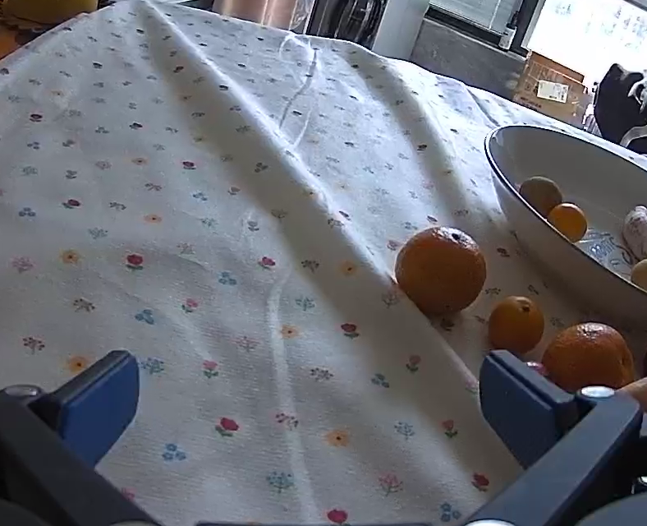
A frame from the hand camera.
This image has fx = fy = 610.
closer one (point <435, 182>, point <121, 196>) - point <121, 196>
depth reading for point <213, 41> - 18.8 inches
point <332, 383> depth (from camera) - 8.5 inches
larger camera distance point <589, 470> or point <616, 69> - point <616, 69>
point <60, 512> distance to camera - 2.6 inches
point <589, 470>–point <332, 383> distance - 5.8 inches
point <60, 512>–point <213, 41> distance - 18.4 inches
point <435, 182> / point <616, 69> distance - 43.3 inches
